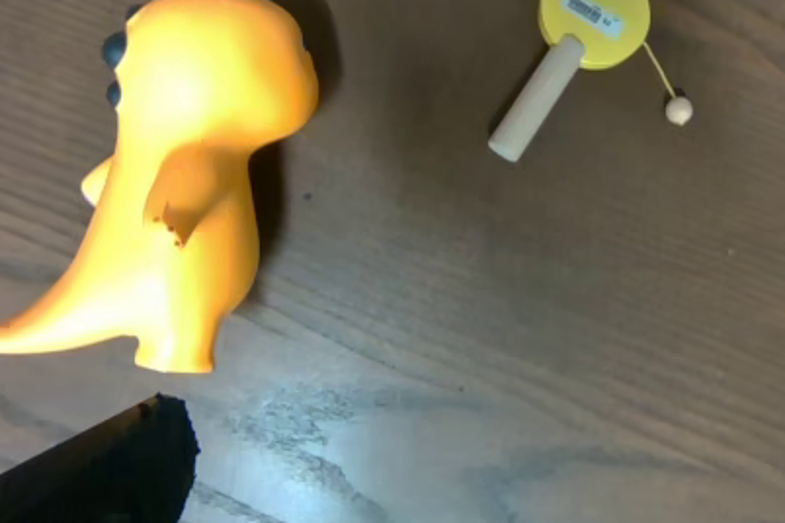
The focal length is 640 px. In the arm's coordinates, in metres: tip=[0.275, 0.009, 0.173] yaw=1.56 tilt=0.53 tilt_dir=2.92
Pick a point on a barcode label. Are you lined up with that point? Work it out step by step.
Barcode label: at (577, 2)
Going straight down, the gripper lands at: (429, 310)
Offset right in the image ≈ 0.061 m
Offset up in the image ≈ 0.135 m
Image right, in the arm's axes = (cos(yaw), sin(yaw)) = (cos(1.56), sin(1.56)) = (0.011, 1.000)
Image up, in the arm's axes = (-sin(yaw), cos(yaw)) = (-1.000, 0.011)
Move = offset right × image right + offset up × image up = 0.061 × (0.011, 1.000) + 0.135 × (-1.000, 0.011) = (-0.134, 0.062) m
Goal = tip + move = (0.275, 0.009) + (-0.134, 0.062) = (0.141, 0.071) m
Distance to move = √((-0.134)² + 0.062²) = 0.148 m
Lined up (within 0.02 m)? 0.148 ≥ 0.02, so no
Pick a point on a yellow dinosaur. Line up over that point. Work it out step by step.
Yellow dinosaur: at (215, 88)
Going straight down, the gripper lands at: (429, 310)
Offset right in the image ≈ -0.077 m
Offset up in the image ≈ 0.080 m
Image right, in the arm's axes = (cos(yaw), sin(yaw)) = (cos(1.56), sin(1.56)) = (0.011, 1.000)
Image up, in the arm's axes = (-sin(yaw), cos(yaw)) = (-1.000, 0.011)
Move = offset right × image right + offset up × image up = -0.077 × (0.011, 1.000) + 0.080 × (-1.000, 0.011) = (-0.081, -0.076) m
Goal = tip + move = (0.275, 0.009) + (-0.081, -0.076) = (0.194, -0.067) m
Distance to move = √((-0.081)² + (-0.076)²) = 0.111 m
Lined up already (within 0.02 m)? 0.111 ≥ 0.02, so no
